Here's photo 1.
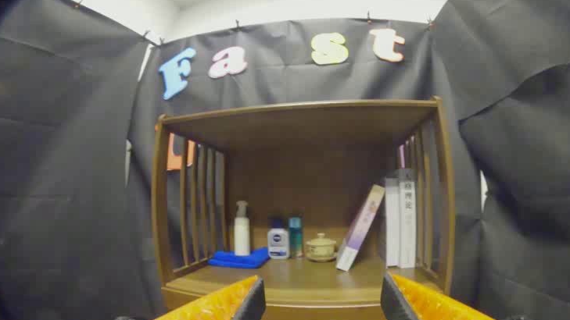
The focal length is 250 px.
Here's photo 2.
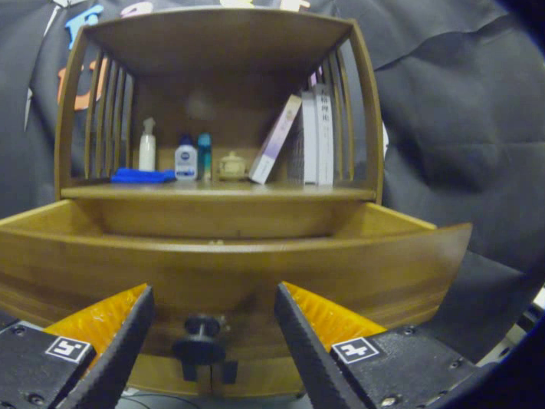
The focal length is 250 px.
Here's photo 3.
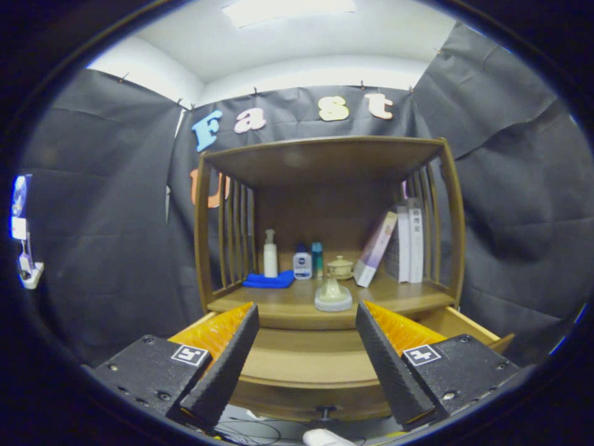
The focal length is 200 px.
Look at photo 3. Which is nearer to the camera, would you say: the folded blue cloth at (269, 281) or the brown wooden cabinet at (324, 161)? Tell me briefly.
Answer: The brown wooden cabinet.
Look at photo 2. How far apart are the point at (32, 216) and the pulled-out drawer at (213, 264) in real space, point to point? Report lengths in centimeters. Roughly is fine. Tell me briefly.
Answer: Straight line: 27 centimetres.
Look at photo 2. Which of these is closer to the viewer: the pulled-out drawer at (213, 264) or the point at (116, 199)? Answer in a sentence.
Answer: Pretty sure it's the pulled-out drawer at (213, 264).
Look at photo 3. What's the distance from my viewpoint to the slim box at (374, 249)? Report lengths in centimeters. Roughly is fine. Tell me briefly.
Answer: Close to 49 centimetres.
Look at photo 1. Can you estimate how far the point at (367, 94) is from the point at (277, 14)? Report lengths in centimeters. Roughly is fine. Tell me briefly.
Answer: Estimated: 109 centimetres.
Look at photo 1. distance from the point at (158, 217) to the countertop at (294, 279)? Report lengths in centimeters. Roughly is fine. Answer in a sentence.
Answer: They're about 34 centimetres apart.
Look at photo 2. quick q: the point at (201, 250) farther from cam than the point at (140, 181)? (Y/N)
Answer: N
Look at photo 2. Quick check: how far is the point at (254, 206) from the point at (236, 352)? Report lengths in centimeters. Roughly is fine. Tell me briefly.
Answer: roughly 27 centimetres
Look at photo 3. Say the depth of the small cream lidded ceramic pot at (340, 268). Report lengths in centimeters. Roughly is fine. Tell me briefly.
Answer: Around 59 centimetres.
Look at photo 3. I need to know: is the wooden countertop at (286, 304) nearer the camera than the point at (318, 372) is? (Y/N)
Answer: N
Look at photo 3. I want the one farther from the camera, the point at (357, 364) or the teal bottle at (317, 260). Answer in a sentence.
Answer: The teal bottle at (317, 260) is more distant.
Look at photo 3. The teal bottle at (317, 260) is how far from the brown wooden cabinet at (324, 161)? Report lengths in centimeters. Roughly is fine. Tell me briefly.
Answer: 37 centimetres
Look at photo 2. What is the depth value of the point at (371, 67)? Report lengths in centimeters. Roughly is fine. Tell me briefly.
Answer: Approximately 35 centimetres.
